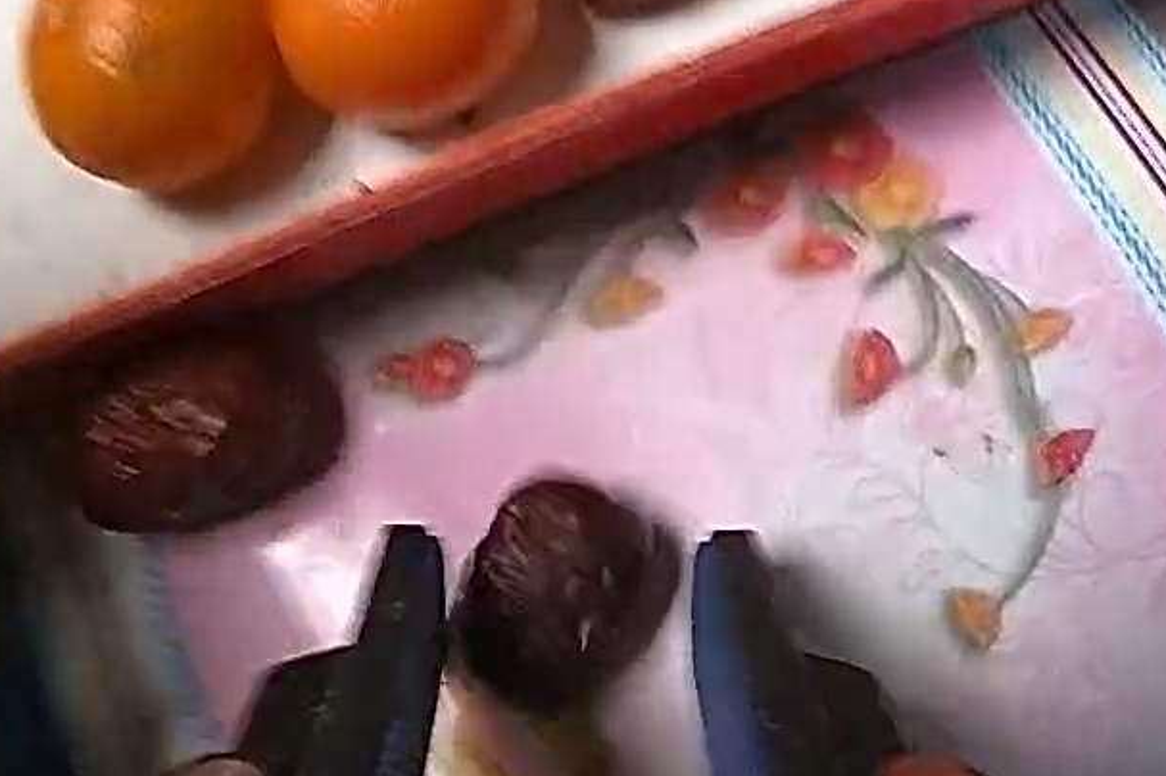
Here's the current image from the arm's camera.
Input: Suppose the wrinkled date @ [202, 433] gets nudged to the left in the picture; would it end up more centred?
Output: no
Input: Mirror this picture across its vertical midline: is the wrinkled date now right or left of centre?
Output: right
